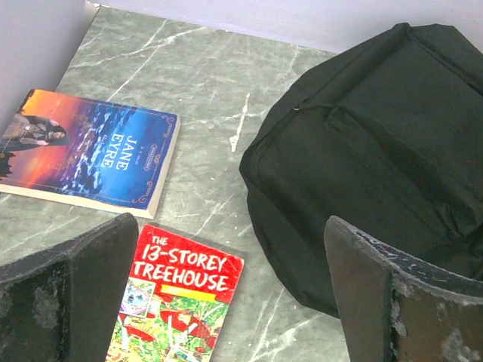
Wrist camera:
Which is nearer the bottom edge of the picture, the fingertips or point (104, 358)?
point (104, 358)
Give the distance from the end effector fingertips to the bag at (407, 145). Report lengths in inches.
13.2
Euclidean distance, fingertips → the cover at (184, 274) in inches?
9.8
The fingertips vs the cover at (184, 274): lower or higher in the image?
higher
